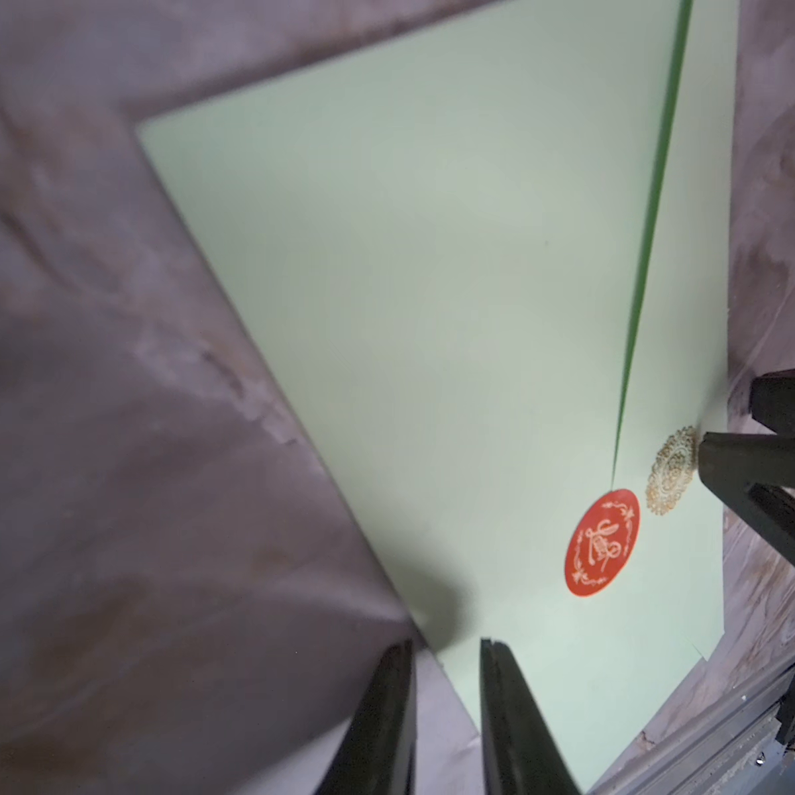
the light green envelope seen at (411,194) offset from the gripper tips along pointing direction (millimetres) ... 11
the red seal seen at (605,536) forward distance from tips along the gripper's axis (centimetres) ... 3
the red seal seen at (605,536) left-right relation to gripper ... right
